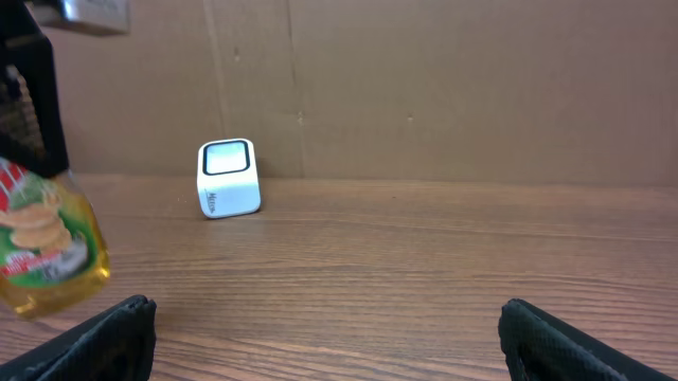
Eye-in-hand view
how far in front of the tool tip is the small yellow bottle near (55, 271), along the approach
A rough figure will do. 11 cm
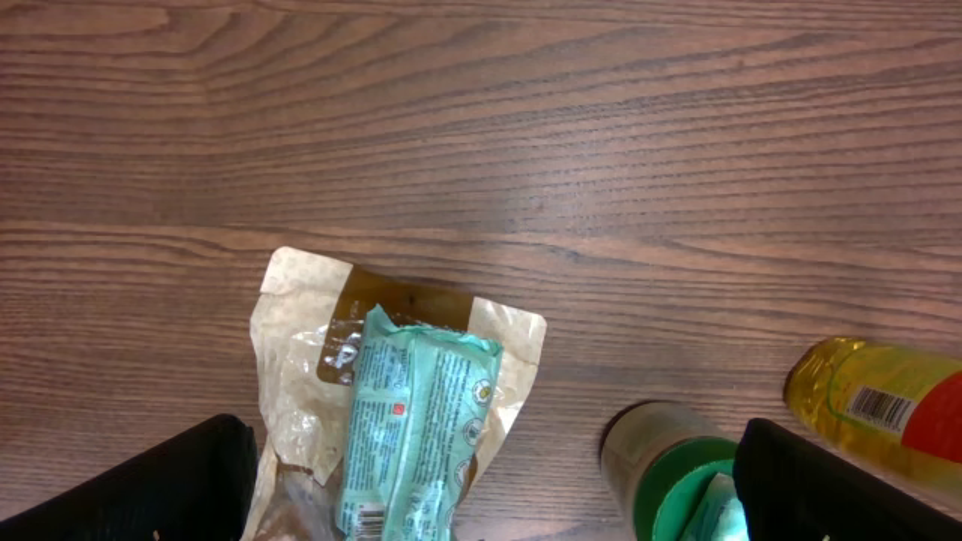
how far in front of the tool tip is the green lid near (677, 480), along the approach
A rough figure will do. 7 cm
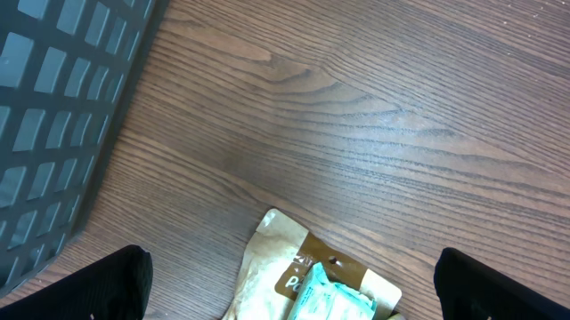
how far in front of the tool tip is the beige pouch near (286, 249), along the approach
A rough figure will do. 13 cm
